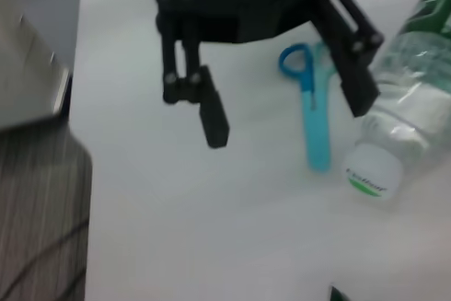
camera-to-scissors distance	16 inches
